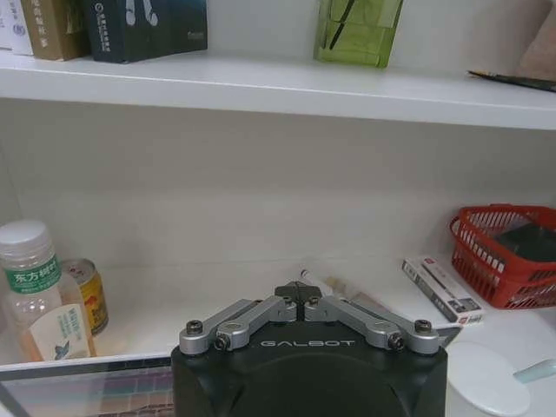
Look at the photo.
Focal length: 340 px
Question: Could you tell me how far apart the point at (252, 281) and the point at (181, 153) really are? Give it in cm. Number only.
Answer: 23.6

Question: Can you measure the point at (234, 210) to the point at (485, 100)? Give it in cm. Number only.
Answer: 37.0

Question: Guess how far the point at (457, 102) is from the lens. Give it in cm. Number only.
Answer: 27.0

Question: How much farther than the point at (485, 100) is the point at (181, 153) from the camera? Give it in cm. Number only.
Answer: 19.2

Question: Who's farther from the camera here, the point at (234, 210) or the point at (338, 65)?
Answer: point at (234, 210)

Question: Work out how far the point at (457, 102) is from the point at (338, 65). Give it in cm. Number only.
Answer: 17.5

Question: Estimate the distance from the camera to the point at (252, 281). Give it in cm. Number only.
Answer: 57.0

